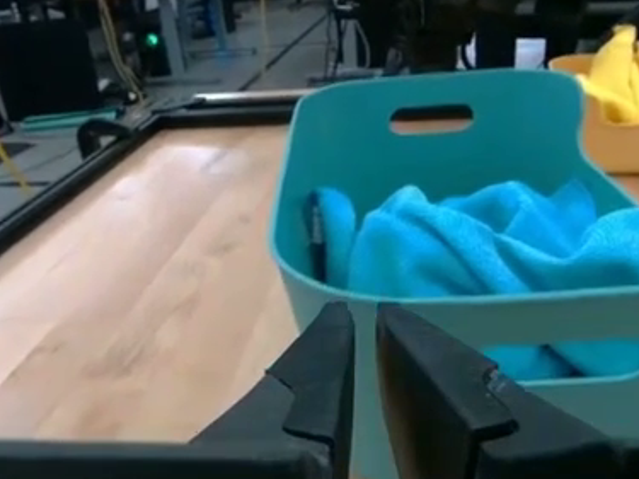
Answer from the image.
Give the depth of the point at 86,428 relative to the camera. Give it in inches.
12 inches.

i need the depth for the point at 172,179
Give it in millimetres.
599 millimetres.

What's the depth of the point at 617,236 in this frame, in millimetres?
242 millimetres.

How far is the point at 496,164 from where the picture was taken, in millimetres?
411 millimetres.

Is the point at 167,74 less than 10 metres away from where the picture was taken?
Yes.

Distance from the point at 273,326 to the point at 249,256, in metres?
0.10 metres.

